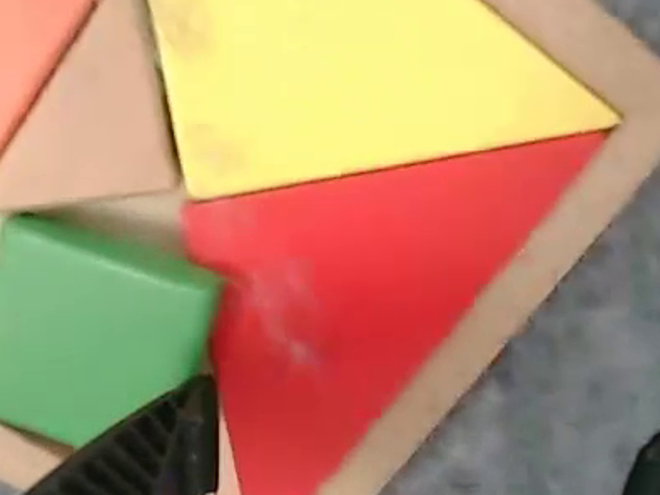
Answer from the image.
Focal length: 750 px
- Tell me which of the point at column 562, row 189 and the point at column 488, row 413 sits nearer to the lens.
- the point at column 562, row 189
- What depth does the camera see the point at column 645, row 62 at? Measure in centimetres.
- 12.2 centimetres
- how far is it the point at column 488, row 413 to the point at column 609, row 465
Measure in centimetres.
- 2.7 centimetres
